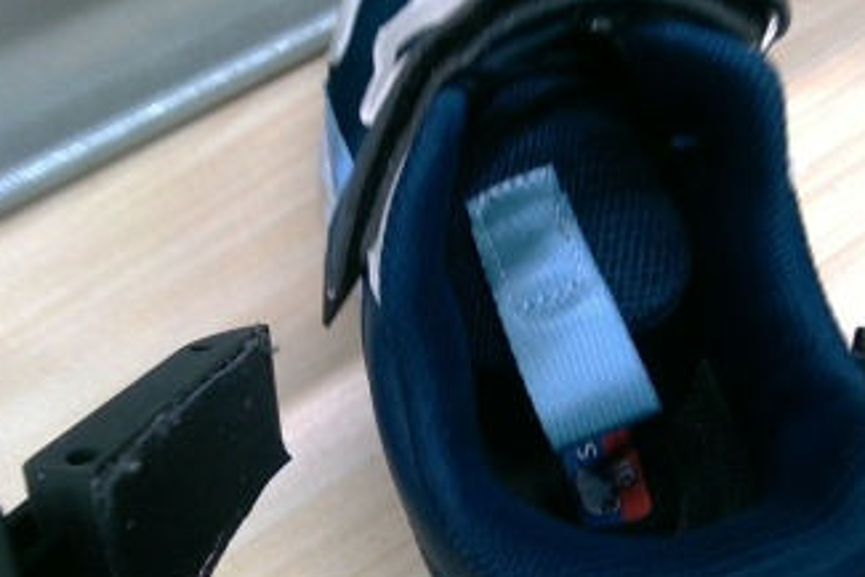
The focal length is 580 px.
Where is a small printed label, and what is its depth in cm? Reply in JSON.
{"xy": [602, 461], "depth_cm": 11.3}
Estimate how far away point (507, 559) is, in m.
0.066
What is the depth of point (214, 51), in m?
0.202
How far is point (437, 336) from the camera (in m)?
0.082
